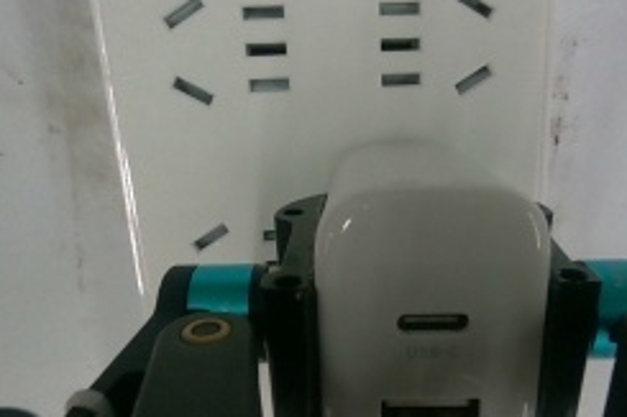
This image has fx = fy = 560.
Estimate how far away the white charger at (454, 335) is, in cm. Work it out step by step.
Actual size: about 3.2 cm
Opposite edges: (321, 335), (541, 335)
Size in the image = 541 - 321 = 220 px
Distance = focal length * actual size / size in the image = 560 * 3.2 / 220 = 8.1 cm
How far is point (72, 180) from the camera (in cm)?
13.5
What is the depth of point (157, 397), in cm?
6.2
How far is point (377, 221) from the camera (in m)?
0.07
